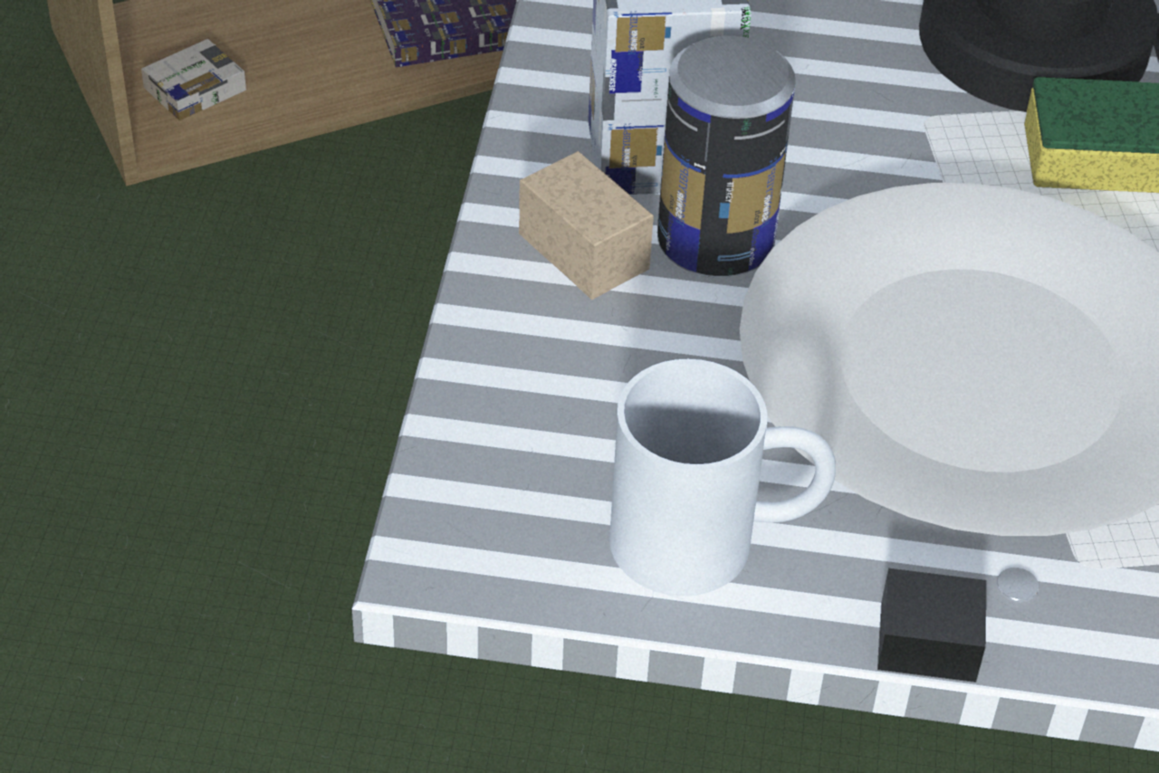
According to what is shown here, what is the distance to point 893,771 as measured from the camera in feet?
6.013

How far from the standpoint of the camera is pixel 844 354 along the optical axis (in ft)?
3.925

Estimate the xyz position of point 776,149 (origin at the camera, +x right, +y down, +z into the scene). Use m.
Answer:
(0.103, -0.124, 1.181)

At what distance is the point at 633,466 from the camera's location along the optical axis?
40.84 inches

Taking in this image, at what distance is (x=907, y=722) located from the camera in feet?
6.123

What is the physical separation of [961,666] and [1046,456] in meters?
0.151

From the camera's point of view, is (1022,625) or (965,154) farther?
(965,154)

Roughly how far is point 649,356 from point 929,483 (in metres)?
0.168

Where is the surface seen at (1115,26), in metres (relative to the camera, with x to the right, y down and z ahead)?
(0.322, -0.216, 1.349)

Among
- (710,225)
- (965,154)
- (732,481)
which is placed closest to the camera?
(732,481)

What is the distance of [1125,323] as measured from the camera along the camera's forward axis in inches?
47.76

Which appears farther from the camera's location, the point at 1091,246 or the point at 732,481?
the point at 1091,246

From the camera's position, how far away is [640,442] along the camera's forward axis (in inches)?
43.03

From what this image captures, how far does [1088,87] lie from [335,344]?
1.001 m

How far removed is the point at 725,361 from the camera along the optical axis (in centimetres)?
119.6

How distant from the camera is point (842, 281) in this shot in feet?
4.027

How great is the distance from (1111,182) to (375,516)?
35.10 inches
